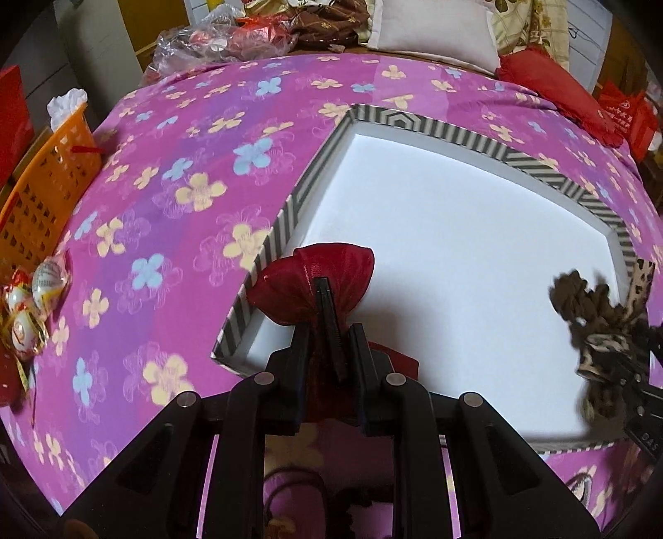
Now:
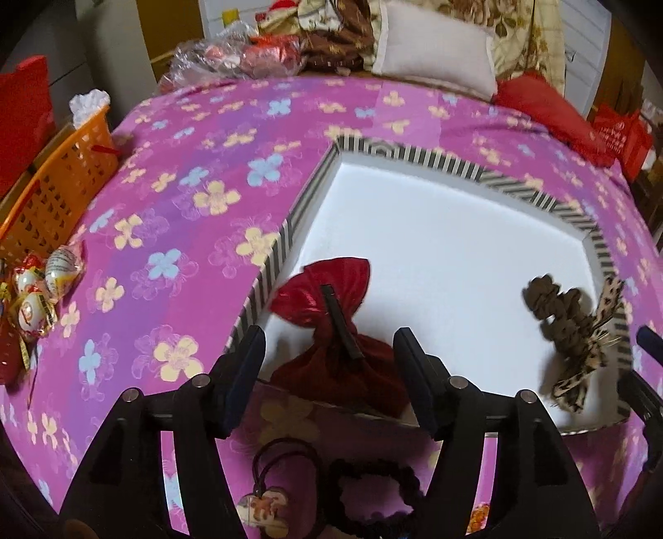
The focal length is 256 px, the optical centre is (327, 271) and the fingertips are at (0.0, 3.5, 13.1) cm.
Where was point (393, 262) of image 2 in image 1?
[407, 253]
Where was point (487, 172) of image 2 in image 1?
[513, 152]
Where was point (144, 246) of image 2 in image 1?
[127, 251]
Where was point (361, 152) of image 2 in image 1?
[377, 122]
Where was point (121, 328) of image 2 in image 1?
[109, 345]
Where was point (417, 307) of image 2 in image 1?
[432, 307]
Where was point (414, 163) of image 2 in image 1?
[435, 137]
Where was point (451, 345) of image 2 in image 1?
[471, 354]
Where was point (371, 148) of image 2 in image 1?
[389, 118]
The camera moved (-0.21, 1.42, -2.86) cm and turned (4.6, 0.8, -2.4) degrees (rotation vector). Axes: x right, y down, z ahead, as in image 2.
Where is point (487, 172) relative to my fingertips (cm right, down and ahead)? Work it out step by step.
Same point in image 1: (513, 152)
Lens distortion: too large to triangulate
Estimated depth ≈ 20.4 cm
Right of the camera ≈ 15.8 cm
Down from the camera ≈ -9.8 cm
Offset = (right, down, depth) - fingertips = (15.8, -9.8, 20.4) - (0.0, 3.5, 13.1) = (15.8, -13.3, 7.3) cm
Would closing now pinch that exact spot? no
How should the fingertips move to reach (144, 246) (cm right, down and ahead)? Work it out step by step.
Same point in image 1: (127, 251)
Lens distortion: too large to triangulate
Estimated depth ≈ 20.9 cm
Right of the camera ≈ -18.5 cm
Down from the camera ≈ -2.5 cm
Offset = (right, down, depth) - fingertips = (-18.5, -2.5, 20.9) - (0.0, 3.5, 13.1) = (-18.5, -6.0, 7.8) cm
Would closing now pinch that exact spot? no
